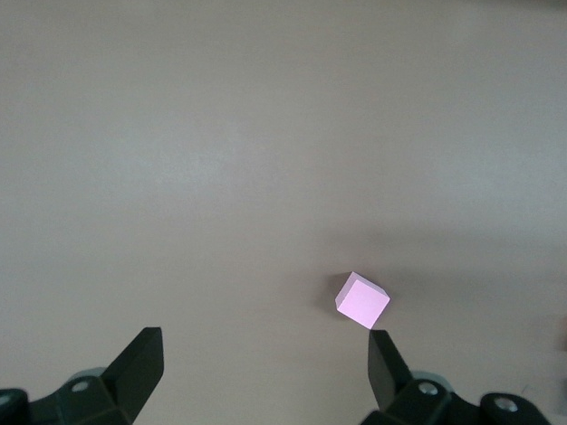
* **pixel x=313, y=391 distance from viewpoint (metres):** 0.63
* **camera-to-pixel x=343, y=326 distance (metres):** 0.63
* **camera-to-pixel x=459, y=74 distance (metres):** 0.60
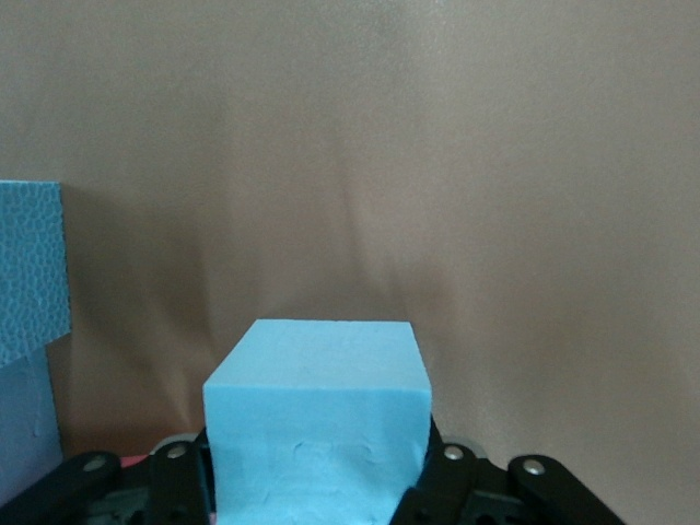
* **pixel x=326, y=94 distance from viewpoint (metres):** 0.15
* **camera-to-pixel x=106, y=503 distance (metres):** 0.10
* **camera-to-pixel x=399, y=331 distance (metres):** 0.15
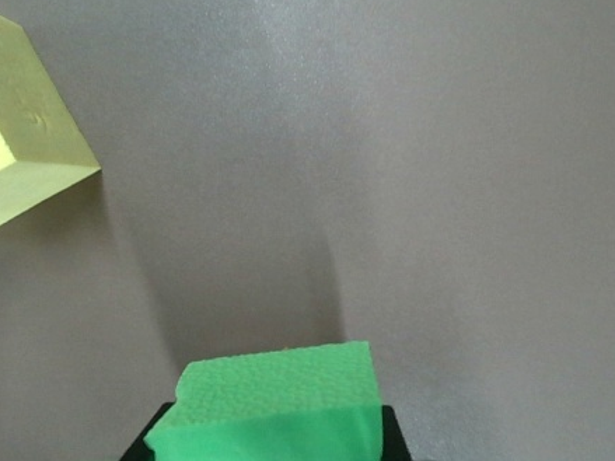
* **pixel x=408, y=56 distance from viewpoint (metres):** 0.21
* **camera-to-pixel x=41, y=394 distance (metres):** 0.22
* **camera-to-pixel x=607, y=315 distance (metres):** 0.22
